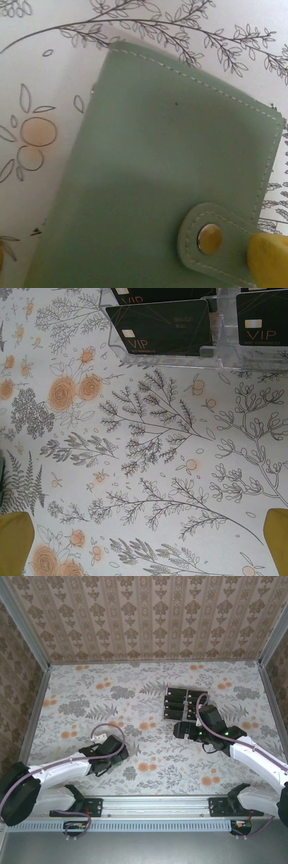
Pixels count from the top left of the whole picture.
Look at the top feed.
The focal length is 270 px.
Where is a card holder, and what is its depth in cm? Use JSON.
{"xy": [162, 187], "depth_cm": 9.1}
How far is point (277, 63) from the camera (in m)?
0.119
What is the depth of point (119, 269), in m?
0.086
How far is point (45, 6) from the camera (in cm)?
10.1
